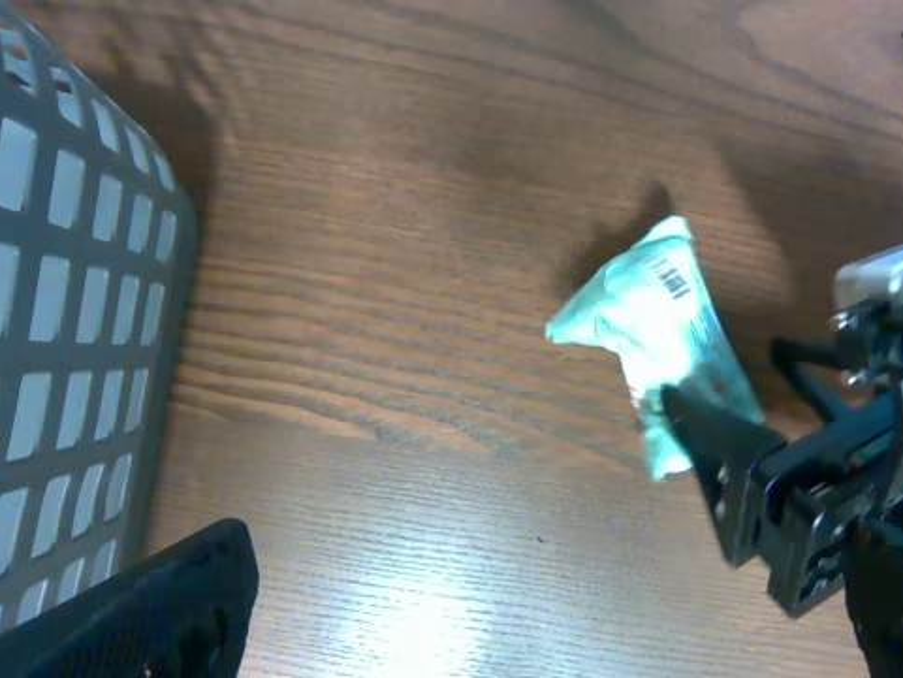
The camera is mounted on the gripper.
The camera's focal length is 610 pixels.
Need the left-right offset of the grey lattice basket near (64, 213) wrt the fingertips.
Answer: 149 mm to the left.
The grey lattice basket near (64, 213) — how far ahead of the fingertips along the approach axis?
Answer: ~115 mm.
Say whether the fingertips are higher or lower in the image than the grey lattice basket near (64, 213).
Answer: Lower.
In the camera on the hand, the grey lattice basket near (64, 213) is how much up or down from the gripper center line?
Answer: 25 mm up.
